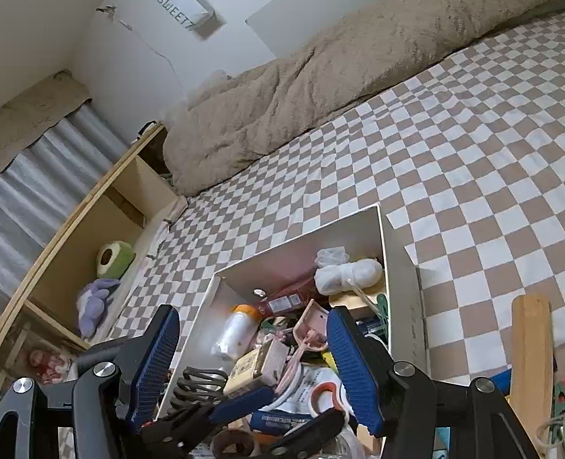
Query: How much distance separates the camera from the open shelf at <93, 248> in inches? Leave out the unit.
Result: 39.3
Query: If you measured straight from the open shelf at <93, 248> to the point at <111, 114> with a ruler, what would you get in inches? Leave out the unit.
Result: 29.4
Query: Estimate the camera's range to the point at <232, 379>. [inches] Leave out the unit.
Result: 11.6
